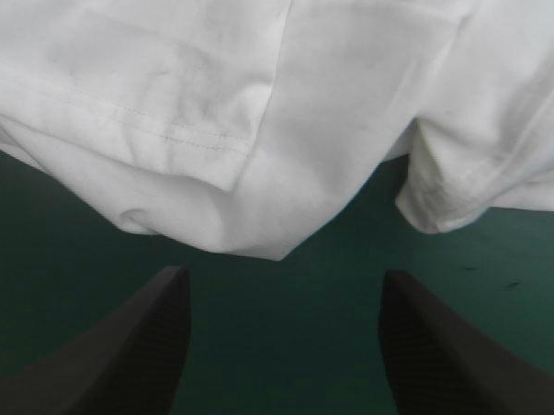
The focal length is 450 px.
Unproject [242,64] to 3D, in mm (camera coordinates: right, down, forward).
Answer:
(-14, -55, 173)

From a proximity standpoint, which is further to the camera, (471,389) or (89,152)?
(89,152)

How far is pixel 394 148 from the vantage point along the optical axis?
0.17 meters

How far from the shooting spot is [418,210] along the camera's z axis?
170 mm

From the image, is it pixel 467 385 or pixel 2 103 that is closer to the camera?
pixel 467 385

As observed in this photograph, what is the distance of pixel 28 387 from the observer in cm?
6.9

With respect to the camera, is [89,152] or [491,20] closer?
[491,20]

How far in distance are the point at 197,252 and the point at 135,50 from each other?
9.3cm

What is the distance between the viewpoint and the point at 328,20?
0.15 meters

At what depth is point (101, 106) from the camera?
0.19m

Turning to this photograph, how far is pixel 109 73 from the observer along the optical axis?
0.614 ft

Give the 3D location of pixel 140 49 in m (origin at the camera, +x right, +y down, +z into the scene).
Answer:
(-0.056, -0.065, 0.184)

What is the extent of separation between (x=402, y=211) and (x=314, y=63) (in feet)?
0.22

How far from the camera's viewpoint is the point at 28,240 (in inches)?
8.91

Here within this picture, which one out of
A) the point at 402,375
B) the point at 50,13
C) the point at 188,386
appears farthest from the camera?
the point at 188,386

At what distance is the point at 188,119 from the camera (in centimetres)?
18.3

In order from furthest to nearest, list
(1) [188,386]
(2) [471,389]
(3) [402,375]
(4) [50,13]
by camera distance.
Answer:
1. (1) [188,386]
2. (4) [50,13]
3. (3) [402,375]
4. (2) [471,389]

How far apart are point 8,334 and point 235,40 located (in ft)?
0.62

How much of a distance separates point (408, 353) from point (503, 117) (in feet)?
0.27

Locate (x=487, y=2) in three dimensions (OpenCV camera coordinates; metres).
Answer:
(0.064, -0.062, 0.135)

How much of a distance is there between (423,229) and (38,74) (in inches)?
6.61

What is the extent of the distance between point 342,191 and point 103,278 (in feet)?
0.43

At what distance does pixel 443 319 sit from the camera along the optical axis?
9.4 centimetres
